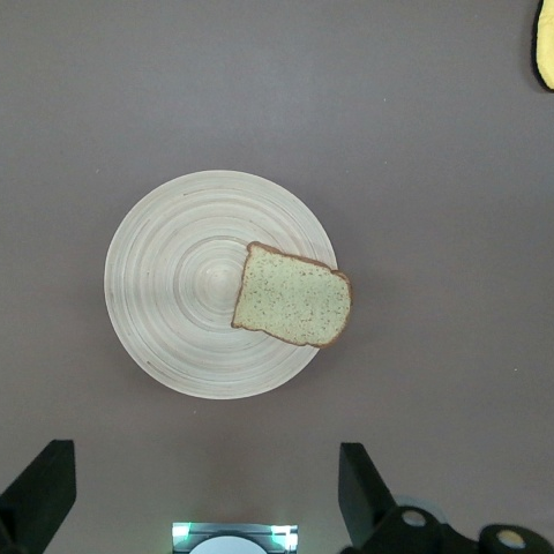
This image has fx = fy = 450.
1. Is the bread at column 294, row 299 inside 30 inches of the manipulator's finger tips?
Yes.
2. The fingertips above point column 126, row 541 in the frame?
Yes.
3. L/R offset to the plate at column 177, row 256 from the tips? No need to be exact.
Left: 3 inches.
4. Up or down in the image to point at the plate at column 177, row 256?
Up.
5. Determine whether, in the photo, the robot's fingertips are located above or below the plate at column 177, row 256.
Below.
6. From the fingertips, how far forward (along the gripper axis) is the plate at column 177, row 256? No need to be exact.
Approx. 17 inches.
